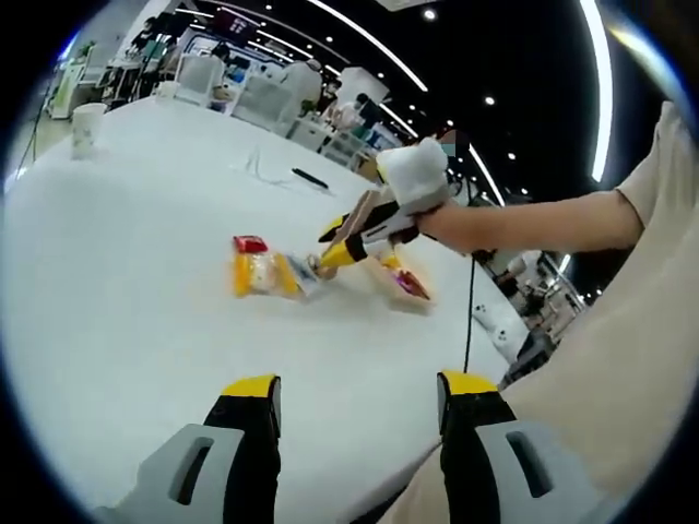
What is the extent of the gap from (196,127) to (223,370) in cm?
67.5

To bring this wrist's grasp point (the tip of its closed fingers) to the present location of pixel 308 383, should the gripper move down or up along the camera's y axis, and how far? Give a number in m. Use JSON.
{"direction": "down", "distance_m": 0.058}

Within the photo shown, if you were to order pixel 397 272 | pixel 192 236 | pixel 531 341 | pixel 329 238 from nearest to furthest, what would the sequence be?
pixel 192 236 < pixel 329 238 < pixel 397 272 < pixel 531 341

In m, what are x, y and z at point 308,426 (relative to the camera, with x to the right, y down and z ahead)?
(-0.040, 0.135, 0.161)

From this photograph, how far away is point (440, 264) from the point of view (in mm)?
855

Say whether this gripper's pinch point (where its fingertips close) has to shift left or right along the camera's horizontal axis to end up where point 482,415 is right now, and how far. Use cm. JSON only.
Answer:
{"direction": "right", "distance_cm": 4.9}

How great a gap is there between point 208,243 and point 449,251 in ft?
3.975

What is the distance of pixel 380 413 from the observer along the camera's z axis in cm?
21.3

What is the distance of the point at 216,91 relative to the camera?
3.893 feet

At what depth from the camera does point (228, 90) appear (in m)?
1.276

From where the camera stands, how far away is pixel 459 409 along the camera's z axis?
0.070m

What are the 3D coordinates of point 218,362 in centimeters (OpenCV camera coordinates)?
(-11.2, 7.8, 15.5)

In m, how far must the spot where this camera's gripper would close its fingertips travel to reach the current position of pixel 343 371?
0.123

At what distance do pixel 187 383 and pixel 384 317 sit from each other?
289 millimetres

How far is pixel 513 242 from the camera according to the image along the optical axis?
0.244m

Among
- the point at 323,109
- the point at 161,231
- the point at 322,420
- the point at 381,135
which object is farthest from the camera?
the point at 381,135

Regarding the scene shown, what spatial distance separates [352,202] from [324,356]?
577 mm

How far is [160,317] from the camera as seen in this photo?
0.465ft

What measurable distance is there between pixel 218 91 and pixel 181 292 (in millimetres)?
2004

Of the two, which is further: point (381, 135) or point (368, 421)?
point (381, 135)

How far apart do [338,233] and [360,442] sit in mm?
253

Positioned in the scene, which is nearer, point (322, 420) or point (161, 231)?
point (322, 420)

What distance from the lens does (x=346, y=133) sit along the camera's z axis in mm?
2782

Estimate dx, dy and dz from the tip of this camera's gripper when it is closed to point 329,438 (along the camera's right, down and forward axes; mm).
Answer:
(-20, 99, 37)

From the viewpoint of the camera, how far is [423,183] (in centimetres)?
23.3

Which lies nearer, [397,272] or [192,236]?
[192,236]

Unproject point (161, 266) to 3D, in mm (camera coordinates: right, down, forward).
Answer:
(-194, -1, 172)
